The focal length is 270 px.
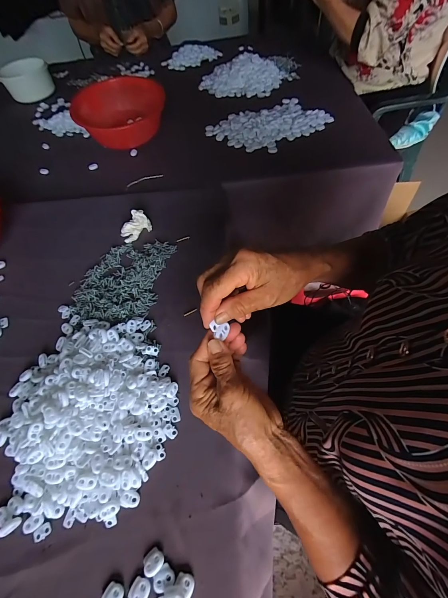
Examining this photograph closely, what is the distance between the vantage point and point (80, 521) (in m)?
0.308

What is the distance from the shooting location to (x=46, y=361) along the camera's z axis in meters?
0.408

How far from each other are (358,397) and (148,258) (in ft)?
1.301

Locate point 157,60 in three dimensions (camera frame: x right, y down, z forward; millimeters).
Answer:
(-246, -885, 1016)

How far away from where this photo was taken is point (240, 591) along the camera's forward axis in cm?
27.4

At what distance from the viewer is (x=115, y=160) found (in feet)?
2.346

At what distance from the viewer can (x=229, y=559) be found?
0.929 feet

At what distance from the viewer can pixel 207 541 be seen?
29.2cm

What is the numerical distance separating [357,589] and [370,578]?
1.3 cm

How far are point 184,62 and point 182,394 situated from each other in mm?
1179

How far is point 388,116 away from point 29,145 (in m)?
1.106

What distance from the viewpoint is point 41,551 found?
0.298 m

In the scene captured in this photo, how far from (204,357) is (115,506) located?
20.8 centimetres

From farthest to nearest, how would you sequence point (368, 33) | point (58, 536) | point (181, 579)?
1. point (368, 33)
2. point (58, 536)
3. point (181, 579)

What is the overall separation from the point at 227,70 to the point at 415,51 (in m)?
0.521

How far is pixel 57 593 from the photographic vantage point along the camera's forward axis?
0.282 meters

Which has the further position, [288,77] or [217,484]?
[288,77]

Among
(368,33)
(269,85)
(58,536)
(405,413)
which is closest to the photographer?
(405,413)

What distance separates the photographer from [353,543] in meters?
0.230

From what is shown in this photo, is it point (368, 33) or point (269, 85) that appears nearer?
point (368, 33)

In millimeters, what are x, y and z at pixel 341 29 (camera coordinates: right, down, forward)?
(297, -680, 689)

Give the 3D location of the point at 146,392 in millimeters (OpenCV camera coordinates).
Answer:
(-104, 126, 367)

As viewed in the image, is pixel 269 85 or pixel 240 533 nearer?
pixel 240 533
